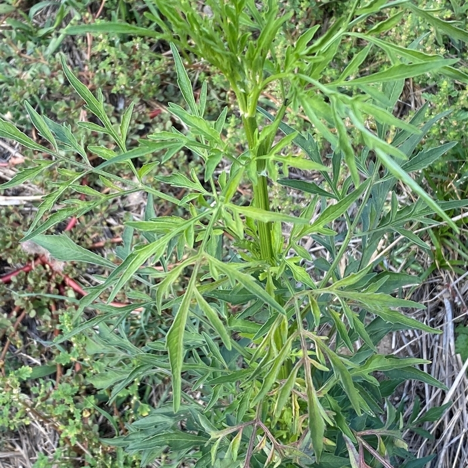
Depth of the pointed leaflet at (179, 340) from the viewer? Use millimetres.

408 mm

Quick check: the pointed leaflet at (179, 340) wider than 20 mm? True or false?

false

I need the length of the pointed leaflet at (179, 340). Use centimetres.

8.4 cm

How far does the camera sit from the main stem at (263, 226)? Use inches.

19.1 in

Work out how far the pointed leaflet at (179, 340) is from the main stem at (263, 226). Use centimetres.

11.3 cm

